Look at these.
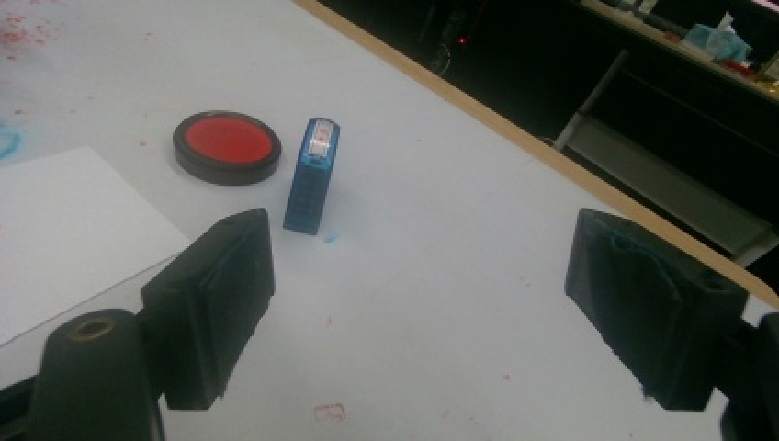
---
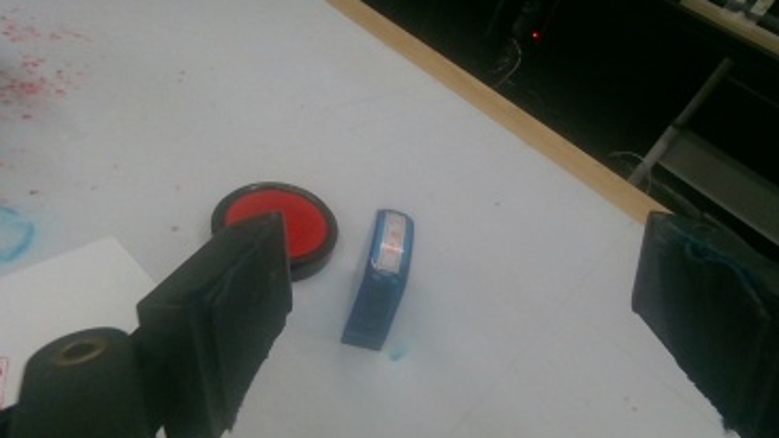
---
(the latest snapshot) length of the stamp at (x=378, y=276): 6.9 centimetres
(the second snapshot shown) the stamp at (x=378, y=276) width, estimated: 1.9 centimetres
